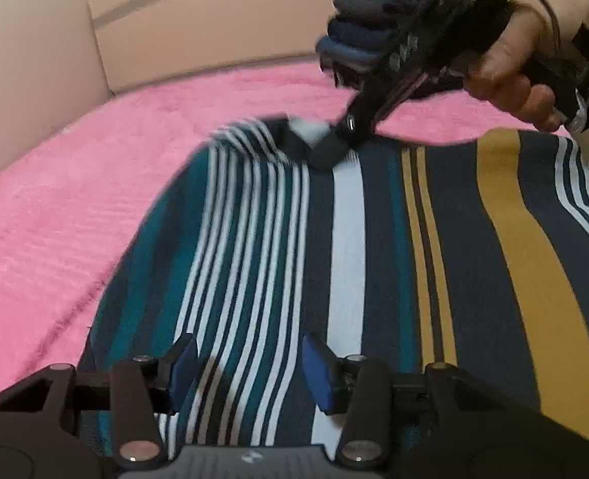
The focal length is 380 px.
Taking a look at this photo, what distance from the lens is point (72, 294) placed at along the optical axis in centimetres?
34.3

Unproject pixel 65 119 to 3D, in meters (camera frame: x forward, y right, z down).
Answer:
(1.249, -0.881, -0.482)

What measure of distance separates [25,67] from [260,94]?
3.227 feet

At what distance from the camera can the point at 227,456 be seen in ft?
0.19

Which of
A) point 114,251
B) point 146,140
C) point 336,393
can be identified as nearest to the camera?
point 336,393

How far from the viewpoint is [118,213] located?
0.47m

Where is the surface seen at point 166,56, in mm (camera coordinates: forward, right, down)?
(1210, -443, -667)

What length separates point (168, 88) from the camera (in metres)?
1.16

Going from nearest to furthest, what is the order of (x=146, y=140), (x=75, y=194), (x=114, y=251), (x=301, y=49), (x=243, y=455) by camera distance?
(x=243, y=455)
(x=114, y=251)
(x=75, y=194)
(x=146, y=140)
(x=301, y=49)

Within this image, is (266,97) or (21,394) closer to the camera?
(21,394)

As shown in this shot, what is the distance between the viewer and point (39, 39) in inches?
41.72

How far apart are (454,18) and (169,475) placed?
0.706 feet

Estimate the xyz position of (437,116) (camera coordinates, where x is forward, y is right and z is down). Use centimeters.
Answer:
(53.3, 22.0, -18.6)

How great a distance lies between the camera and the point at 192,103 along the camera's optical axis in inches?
33.90

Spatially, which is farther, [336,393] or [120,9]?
[120,9]

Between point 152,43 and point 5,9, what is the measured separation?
60.6 cm

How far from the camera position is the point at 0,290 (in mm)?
382

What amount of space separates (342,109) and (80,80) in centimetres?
122.3

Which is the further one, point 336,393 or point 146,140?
point 146,140

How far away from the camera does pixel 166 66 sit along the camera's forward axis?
1.24m

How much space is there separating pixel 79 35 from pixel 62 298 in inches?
55.10

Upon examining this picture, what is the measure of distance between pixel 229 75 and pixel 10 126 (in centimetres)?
80.9

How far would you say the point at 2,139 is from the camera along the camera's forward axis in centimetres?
101.9
